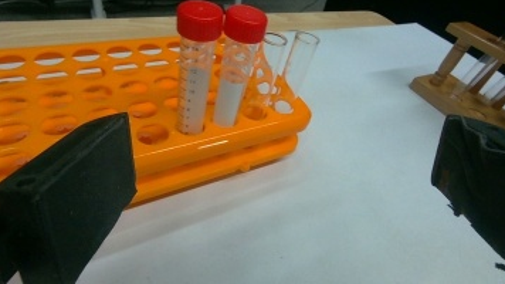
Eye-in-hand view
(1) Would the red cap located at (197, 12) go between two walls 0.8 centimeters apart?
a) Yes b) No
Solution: b
